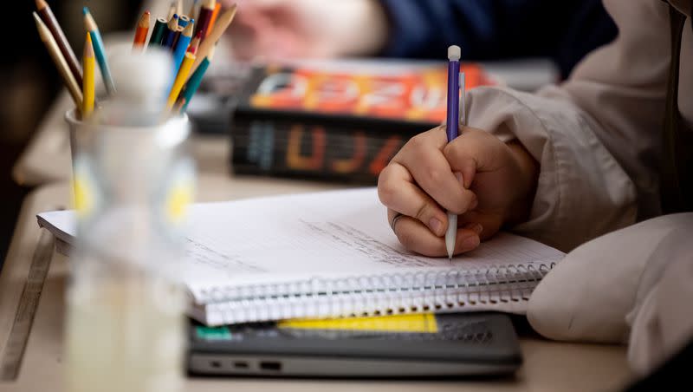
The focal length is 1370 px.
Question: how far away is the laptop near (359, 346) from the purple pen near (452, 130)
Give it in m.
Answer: 0.178 metres

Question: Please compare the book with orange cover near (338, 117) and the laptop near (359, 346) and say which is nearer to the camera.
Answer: the laptop

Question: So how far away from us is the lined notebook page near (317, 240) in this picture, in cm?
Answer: 84.6 centimetres

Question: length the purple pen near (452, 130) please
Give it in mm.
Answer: 129 millimetres

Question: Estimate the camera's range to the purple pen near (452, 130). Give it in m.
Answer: 0.854 metres

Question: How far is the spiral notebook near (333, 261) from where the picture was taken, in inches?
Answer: 31.7 inches

